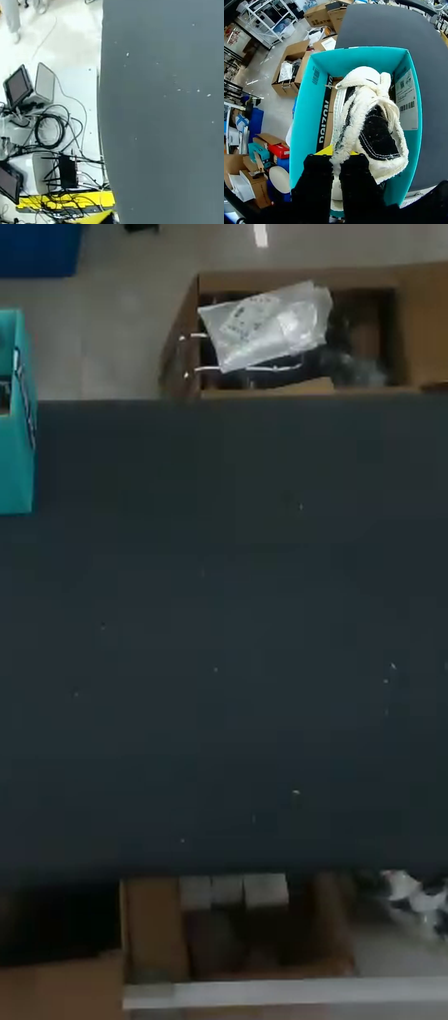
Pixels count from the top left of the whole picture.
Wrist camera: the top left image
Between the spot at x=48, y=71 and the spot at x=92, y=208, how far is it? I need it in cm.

~95.4 centimeters

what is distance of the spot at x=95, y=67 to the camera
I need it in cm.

~121.5 centimeters

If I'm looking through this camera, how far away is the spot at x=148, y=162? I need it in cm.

~30.3 centimeters

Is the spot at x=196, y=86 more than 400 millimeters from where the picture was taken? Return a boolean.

false

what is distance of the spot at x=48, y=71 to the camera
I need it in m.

~1.150 meters

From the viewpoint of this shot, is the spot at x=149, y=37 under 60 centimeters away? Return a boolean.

true

